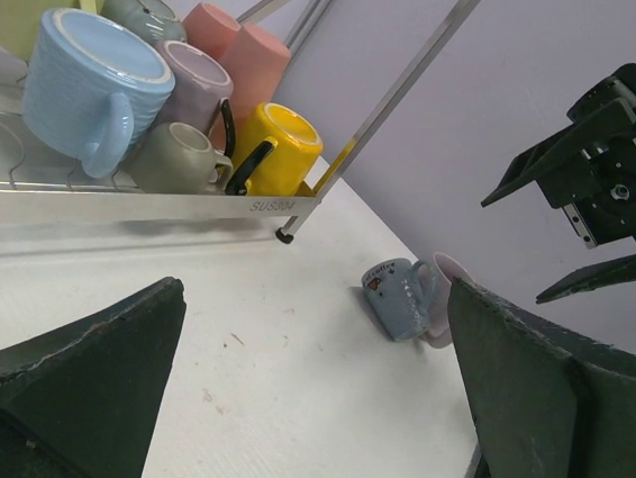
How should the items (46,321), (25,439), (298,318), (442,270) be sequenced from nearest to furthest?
(25,439)
(46,321)
(298,318)
(442,270)

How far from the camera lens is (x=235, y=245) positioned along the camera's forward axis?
0.482 m

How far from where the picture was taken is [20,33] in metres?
0.382

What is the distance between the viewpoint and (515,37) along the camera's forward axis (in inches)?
27.57

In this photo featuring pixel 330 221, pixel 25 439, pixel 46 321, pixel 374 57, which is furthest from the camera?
pixel 374 57

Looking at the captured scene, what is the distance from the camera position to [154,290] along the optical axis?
0.421 feet

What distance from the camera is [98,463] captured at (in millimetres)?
93

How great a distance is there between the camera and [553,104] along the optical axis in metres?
0.681

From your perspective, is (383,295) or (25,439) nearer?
(25,439)

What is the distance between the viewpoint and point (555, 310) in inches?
28.84

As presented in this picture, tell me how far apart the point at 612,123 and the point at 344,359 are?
31.4 centimetres

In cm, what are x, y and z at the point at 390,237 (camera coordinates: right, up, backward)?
(12.9, 0.2, -78.6)

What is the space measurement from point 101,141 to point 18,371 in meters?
0.285

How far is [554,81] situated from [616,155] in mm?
395

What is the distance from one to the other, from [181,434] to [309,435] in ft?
0.362

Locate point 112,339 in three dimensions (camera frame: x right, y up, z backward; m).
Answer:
(-0.046, -0.022, -0.099)

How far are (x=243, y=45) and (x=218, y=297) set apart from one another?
0.854ft

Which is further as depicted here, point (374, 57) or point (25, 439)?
point (374, 57)

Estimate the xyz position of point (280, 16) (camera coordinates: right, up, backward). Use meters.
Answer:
(-0.072, 0.424, -0.829)

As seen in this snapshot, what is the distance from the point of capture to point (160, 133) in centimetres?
36.3

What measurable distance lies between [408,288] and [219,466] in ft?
1.011

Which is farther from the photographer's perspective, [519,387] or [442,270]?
[442,270]

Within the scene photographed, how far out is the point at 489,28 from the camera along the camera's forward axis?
2.356ft
